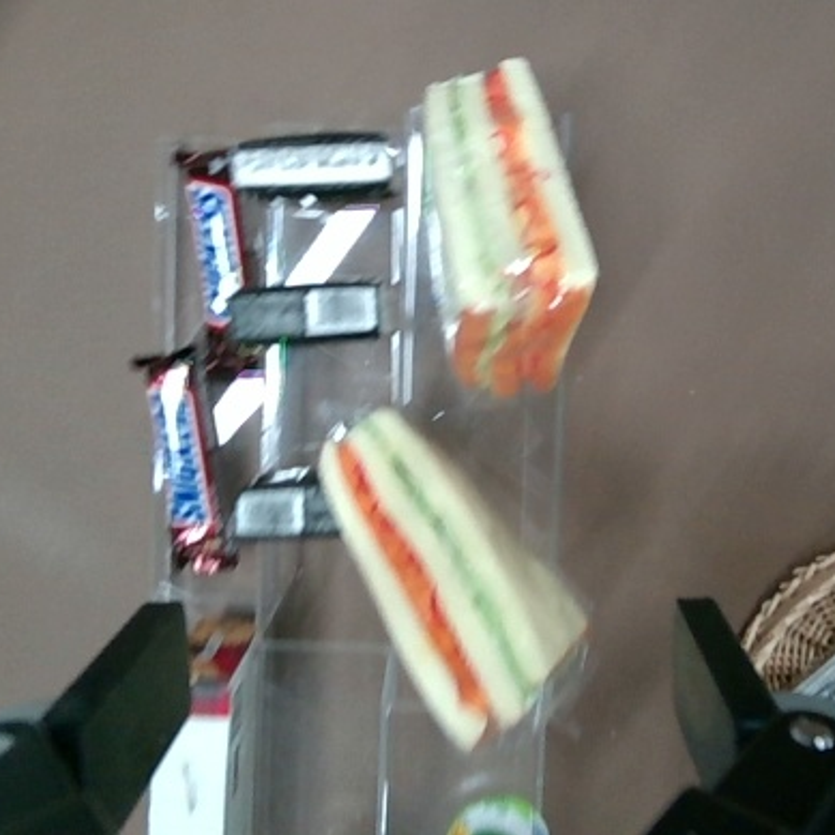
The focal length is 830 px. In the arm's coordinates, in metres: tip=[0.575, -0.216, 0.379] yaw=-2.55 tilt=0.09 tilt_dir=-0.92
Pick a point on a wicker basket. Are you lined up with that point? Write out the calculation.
Wicker basket: pixel (827, 599)
Spot straight below the gripper: (483, 383)
Error right in the picture ≈ 0.214 m
Error up in the picture ≈ -0.138 m
Picture right, in the arm's axes = (cos(yaw), sin(yaw)) = (cos(-2.55), sin(-2.55)) = (-0.830, -0.558)
Picture up, in the arm's axes = (-sin(yaw), cos(yaw)) = (0.558, -0.830)
Move = error right · picture right + error up · picture up = 0.214 · (-0.830, -0.558) + (-0.138) · (0.558, -0.830) = (-0.255, -0.005) m
Target = tip + move = (0.575, -0.216) + (-0.255, -0.005) = (0.320, -0.221) m
Length of the move = √((-0.255)² + (-0.005)²) = 0.255 m
Lined up (within 0.02 m)? 0.255 ≥ 0.02, so no
